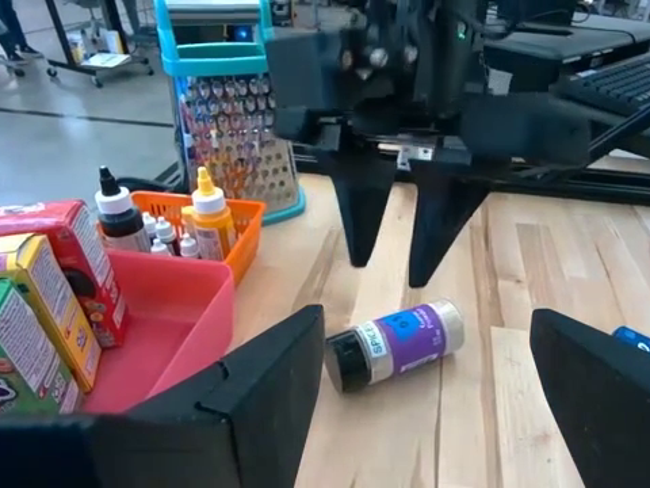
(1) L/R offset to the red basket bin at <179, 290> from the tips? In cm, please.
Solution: left 19.8
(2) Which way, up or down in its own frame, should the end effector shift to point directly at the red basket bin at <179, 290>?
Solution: down
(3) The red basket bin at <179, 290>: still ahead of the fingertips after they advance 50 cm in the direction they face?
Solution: No.
